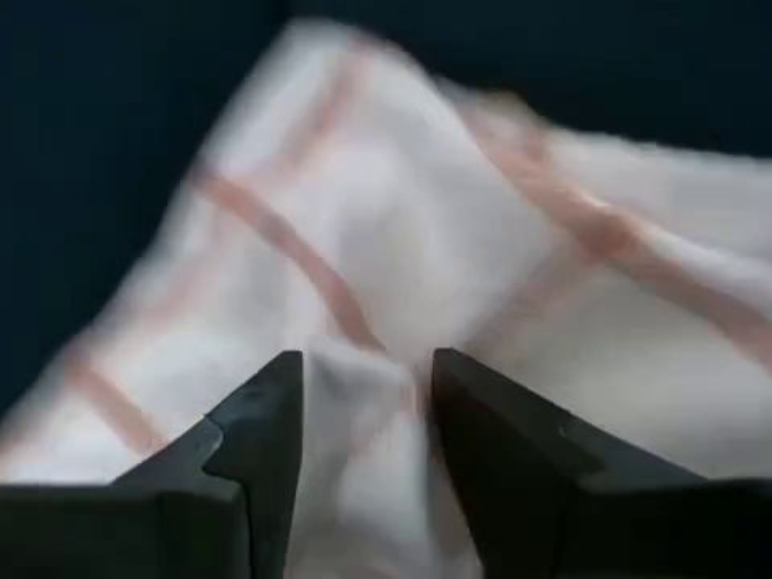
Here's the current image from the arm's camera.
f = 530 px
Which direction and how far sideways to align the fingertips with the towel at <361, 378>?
About 0.2 cm to the left.
